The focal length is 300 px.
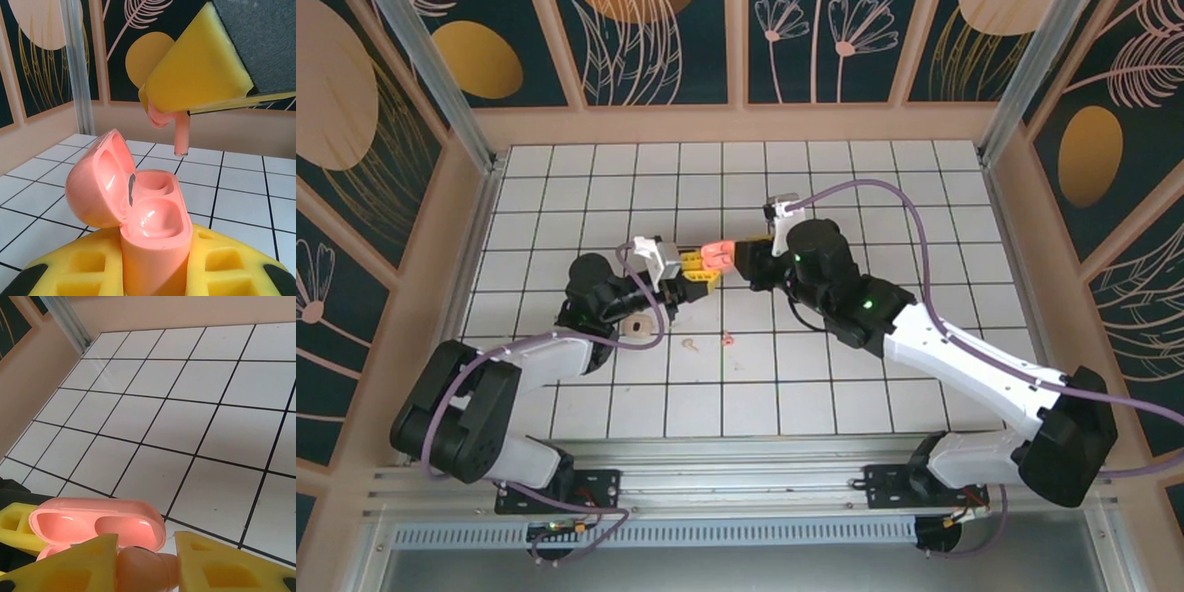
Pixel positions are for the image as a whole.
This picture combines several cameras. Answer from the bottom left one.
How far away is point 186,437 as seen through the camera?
463mm

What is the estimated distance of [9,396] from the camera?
690 mm

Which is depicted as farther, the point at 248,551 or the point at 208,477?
the point at 208,477

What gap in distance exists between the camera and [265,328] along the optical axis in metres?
0.537

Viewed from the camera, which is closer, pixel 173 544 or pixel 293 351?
pixel 173 544

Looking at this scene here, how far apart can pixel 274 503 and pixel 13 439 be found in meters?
0.545

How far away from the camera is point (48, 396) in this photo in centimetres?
69.8

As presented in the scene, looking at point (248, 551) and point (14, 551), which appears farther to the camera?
point (248, 551)

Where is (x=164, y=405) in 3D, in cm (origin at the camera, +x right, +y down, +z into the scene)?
(2.9, -6.8, 52.4)

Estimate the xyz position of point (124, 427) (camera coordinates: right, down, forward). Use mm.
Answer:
(-43, -30, 532)

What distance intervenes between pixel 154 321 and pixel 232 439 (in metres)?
0.376

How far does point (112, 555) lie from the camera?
0.075 metres

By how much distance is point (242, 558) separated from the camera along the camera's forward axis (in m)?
0.072

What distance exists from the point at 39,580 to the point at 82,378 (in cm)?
65.7

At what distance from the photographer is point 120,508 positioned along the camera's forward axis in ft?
0.379

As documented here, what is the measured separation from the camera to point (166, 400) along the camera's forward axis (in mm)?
530

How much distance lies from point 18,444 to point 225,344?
467 mm
